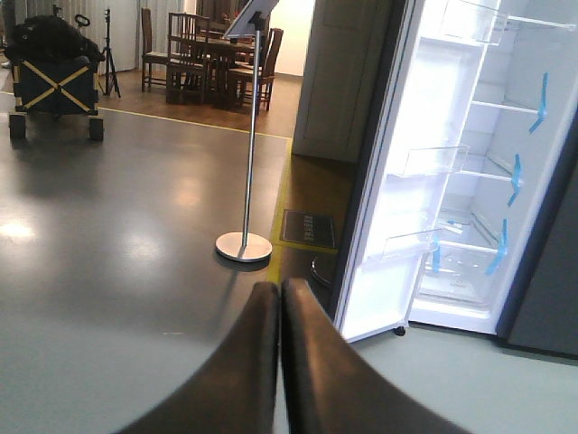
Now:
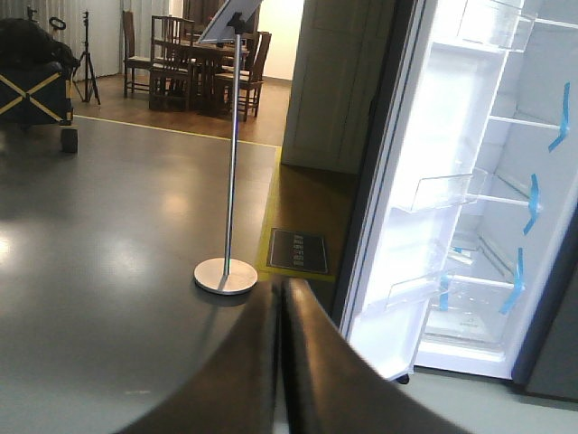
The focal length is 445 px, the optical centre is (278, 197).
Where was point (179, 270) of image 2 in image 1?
[201, 242]
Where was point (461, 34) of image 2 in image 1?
[443, 30]
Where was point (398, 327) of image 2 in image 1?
[394, 283]
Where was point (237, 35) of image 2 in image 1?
[257, 31]
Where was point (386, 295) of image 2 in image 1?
[383, 251]
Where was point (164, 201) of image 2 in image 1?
[185, 184]
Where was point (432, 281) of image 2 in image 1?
[423, 242]
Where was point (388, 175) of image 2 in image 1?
[384, 147]
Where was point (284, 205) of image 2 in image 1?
[294, 190]
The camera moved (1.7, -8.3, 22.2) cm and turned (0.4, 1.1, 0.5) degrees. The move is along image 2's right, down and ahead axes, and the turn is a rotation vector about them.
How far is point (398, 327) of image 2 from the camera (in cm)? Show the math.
Match in image 1: (394, 283)
Lens distortion: small
Without the rotation = (394, 283) rotated by (-0.4, -1.1, -0.5) degrees = (386, 285)
Disparity in y = 285 - 327 = -42 px
Pixels from centre = 285 - 197 = 88 px
Depth = (focal length × move down - pixels from centre × move ahead) / disparity = (445 × (-8.3) - 88 × 22.2) / (-42) = (-3693.5 - 1953.6) / (-42) = -5647.1 / (-42) = 134.5 cm
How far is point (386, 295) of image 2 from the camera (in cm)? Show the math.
Match in image 1: (383, 251)
Lens distortion: small
Without the rotation = (383, 251) rotated by (-0.4, -1.1, -0.5) degrees = (375, 253)
Disparity in y = 253 - 295 = -42 px
Pixels from centre = 253 - 197 = 56 px
Depth = (focal length × move down - pixels from centre × move ahead) / disparity = (445 × (-8.3) - 56 × 22.2) / (-42) = (-3693.5 - 1243.2) / (-42) = -4936.7 / (-42) = 117.5 cm
